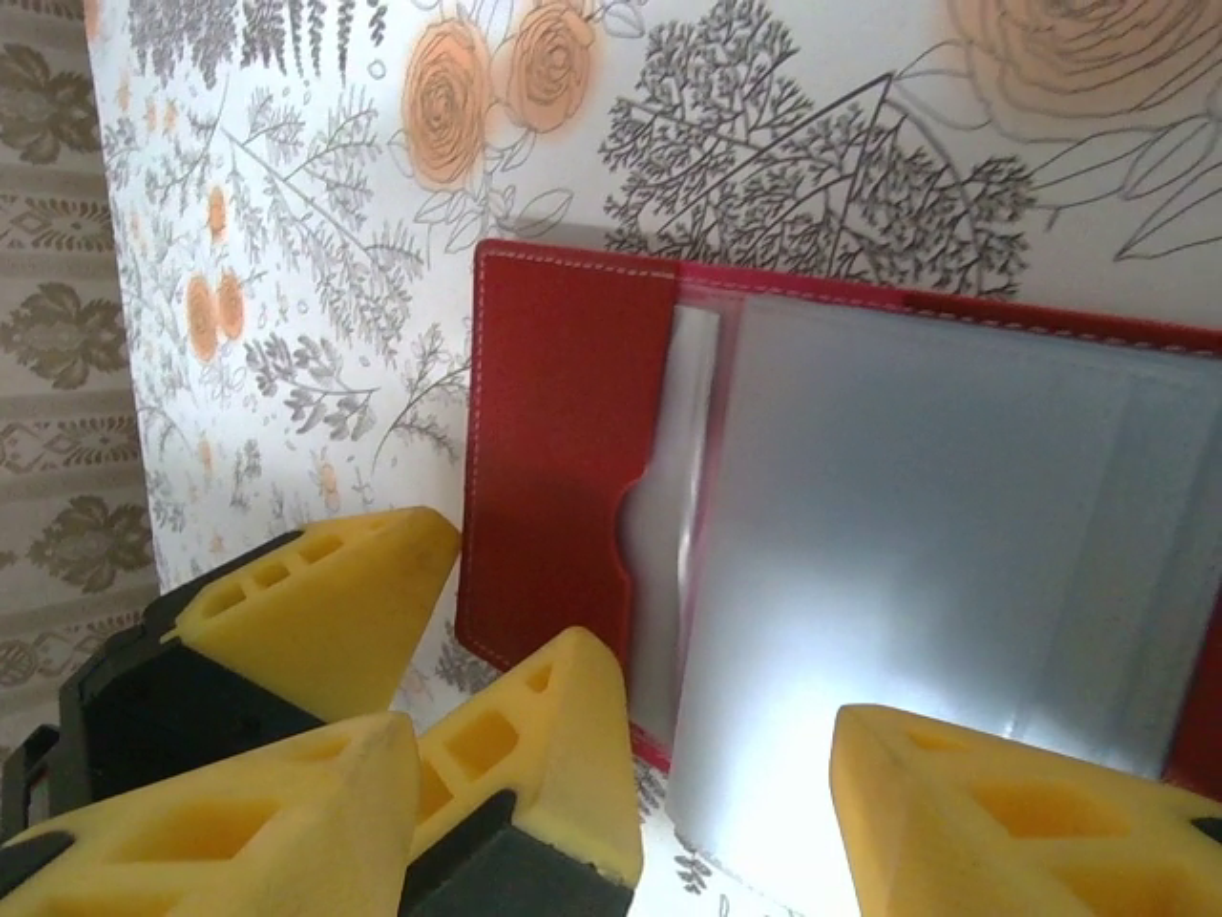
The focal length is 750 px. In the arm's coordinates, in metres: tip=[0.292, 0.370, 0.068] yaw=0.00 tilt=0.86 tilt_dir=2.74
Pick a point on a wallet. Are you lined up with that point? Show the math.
Wallet: pixel (957, 459)
Going straight down, the gripper lands at: (811, 649)
Error right in the image: about 0.020 m
Error up in the image: about 0.033 m
Image right, in the arm's axes = (cos(yaw), sin(yaw)) = (cos(0.00), sin(0.00)) = (1.000, 0.000)
Image up, in the arm's axes = (-sin(yaw), cos(yaw)) = (0.000, 1.000)
Move = error right * image right + error up * image up = 0.020 * (1.000, 0.000) + 0.033 * (0.000, 1.000) = (0.020, 0.033) m
New position = tip + move = (0.292, 0.370) + (0.020, 0.033) = (0.312, 0.403) m
Length of the move = sqrt(0.020^2 + 0.033^2) = 0.039 m
Lined up (within 0.02 m)? 0.039 >= 0.02, so no
